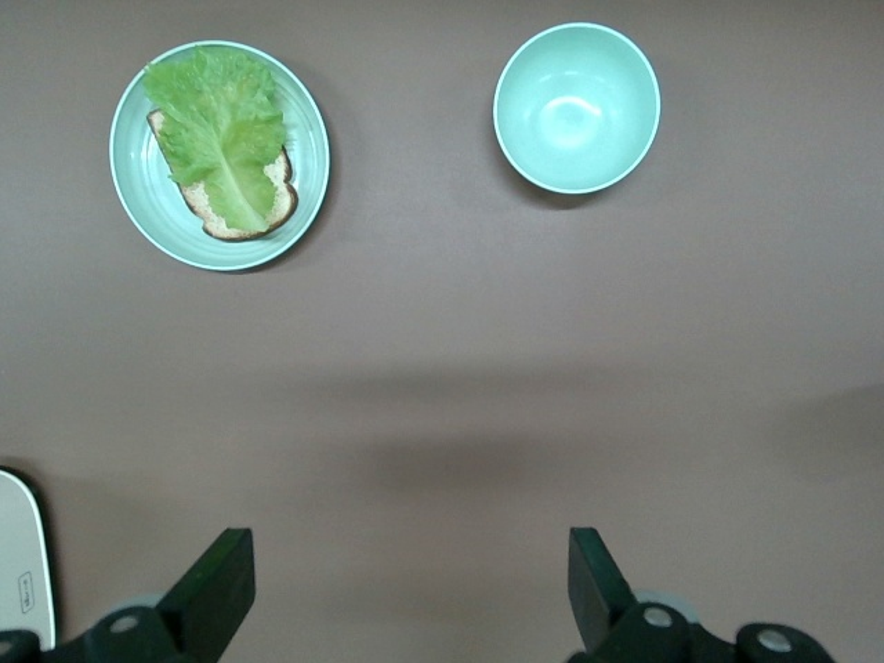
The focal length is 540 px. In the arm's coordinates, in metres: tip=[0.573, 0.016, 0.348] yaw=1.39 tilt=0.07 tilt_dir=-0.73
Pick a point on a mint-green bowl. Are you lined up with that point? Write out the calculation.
Mint-green bowl: at (578, 90)
Going straight down, the gripper lands at: (450, 347)
Error right in the picture ≈ 0.116 m
Error up in the picture ≈ 0.228 m
Picture right, in the arm's axes = (cos(yaw), sin(yaw)) = (cos(1.39), sin(1.39)) = (0.180, 0.984)
Picture up, in the arm's axes = (-sin(yaw), cos(yaw)) = (-0.984, 0.180)
Move = error right · picture right + error up · picture up = 0.116 · (0.180, 0.984) + 0.228 · (-0.984, 0.180) = (-0.203, 0.155) m
Target = tip + move = (0.573, 0.016) + (-0.203, 0.155) = (0.370, 0.171) m
Distance to move = √((-0.203)² + 0.155²) = 0.255 m
Lined up (within 0.02 m)? 0.255 ≥ 0.02, so no
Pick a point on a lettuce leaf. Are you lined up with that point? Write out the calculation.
Lettuce leaf: at (223, 131)
Going straight down, the gripper lands at: (450, 347)
Error right in the picture ≈ -0.192 m
Error up in the picture ≈ 0.197 m
Picture right, in the arm's axes = (cos(yaw), sin(yaw)) = (cos(1.39), sin(1.39)) = (0.180, 0.984)
Picture up, in the arm's axes = (-sin(yaw), cos(yaw)) = (-0.984, 0.180)
Move = error right · picture right + error up · picture up = -0.192 · (0.180, 0.984) + 0.197 · (-0.984, 0.180) = (-0.228, -0.153) m
Target = tip + move = (0.573, 0.016) + (-0.228, -0.153) = (0.345, -0.137) m
Distance to move = √((-0.228)² + (-0.153)²) = 0.275 m
Lined up (within 0.02 m)? 0.275 ≥ 0.02, so no
